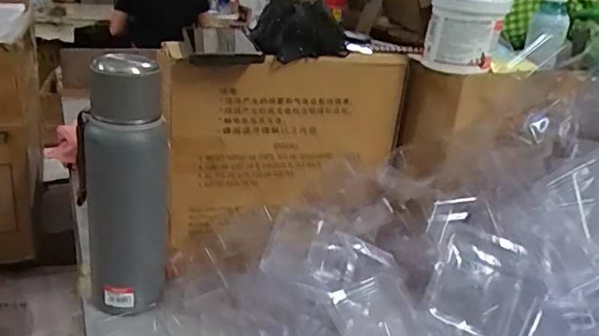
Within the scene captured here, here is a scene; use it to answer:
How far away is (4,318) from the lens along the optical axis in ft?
3.53

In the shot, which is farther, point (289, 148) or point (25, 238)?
point (25, 238)

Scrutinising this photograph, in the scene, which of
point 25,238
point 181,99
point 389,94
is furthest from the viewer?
point 25,238

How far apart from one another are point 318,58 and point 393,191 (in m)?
0.17

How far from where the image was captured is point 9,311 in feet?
3.59

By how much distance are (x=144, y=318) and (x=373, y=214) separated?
28.4 centimetres

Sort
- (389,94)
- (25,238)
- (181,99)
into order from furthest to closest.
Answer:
(25,238)
(389,94)
(181,99)

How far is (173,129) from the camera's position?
623 mm

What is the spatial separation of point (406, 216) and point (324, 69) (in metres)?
0.19

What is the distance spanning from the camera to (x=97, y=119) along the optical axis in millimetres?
501

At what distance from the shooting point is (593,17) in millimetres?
676

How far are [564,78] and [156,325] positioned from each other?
1.750 ft

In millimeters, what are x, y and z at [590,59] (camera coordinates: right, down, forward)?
(317, -119, 644)

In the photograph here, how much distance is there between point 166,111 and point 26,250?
735 millimetres

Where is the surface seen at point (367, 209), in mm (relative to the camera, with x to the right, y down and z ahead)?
(77, 49, 632)

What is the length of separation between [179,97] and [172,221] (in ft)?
0.52

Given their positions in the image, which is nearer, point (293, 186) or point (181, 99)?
point (181, 99)

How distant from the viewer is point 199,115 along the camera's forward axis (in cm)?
61.6

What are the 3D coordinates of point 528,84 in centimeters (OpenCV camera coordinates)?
(25.2, -9.2, 64.2)

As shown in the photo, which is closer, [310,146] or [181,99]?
[181,99]

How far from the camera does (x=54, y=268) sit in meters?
1.25

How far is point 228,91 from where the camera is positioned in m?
0.60

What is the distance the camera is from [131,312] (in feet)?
1.86
